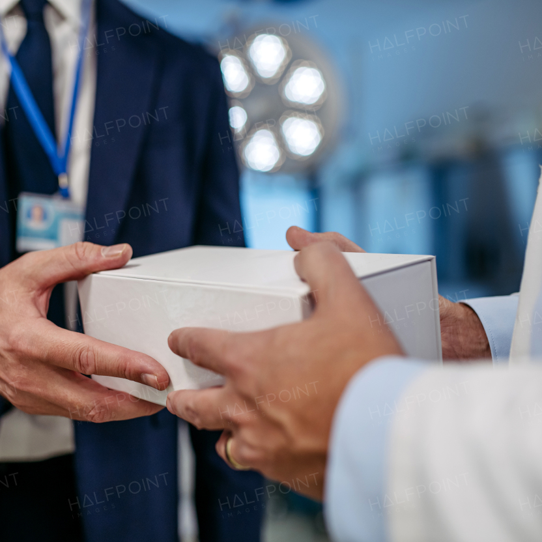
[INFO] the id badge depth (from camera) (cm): 53.4
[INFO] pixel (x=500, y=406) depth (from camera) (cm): 24.4
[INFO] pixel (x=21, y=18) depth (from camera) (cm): 57.2
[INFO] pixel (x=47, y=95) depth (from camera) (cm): 56.2
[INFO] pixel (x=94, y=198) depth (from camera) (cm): 55.3
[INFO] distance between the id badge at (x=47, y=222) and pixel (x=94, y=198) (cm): 5.3
